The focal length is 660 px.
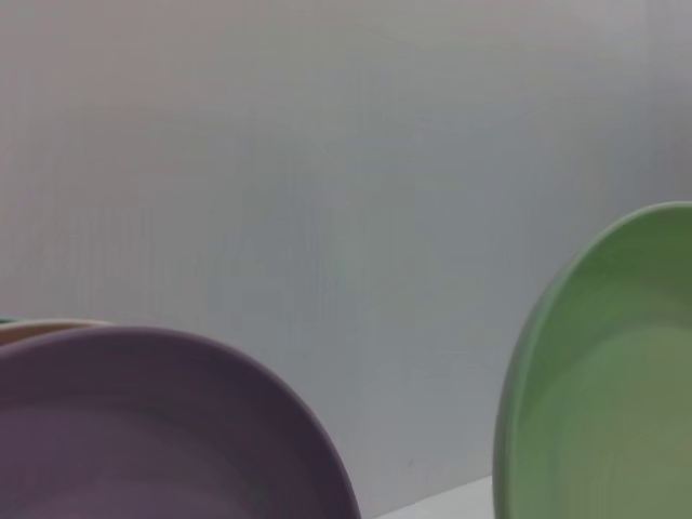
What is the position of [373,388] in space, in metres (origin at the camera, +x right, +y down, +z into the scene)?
(0.029, 0.105, 0.547)

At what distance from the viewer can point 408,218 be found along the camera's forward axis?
0.556 m

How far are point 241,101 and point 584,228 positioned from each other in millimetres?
415

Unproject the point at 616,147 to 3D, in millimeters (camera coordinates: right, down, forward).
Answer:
(304, -126, 728)

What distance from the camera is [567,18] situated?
0.663m

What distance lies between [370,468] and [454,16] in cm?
39.2

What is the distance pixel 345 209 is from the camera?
517 millimetres

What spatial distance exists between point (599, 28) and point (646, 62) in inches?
3.96

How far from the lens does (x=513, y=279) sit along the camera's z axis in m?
0.641

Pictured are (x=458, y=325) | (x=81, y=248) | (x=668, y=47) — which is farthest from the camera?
(x=668, y=47)

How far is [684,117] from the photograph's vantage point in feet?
2.669

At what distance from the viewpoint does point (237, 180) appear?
0.461 metres

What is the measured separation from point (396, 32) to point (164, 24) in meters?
0.197

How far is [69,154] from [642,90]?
638mm

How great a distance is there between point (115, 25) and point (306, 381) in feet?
0.920

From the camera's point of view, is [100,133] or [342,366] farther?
[342,366]

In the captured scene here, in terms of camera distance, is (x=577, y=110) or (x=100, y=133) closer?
(x=100, y=133)

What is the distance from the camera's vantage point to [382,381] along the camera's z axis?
55.2 cm

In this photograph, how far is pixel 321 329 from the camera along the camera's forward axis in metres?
0.512

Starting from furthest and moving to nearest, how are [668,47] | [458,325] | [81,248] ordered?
[668,47] > [458,325] > [81,248]

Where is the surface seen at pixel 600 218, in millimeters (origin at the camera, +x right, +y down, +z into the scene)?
(283, -47, 718)

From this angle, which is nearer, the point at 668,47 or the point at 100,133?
the point at 100,133

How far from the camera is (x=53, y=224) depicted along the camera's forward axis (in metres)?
0.394
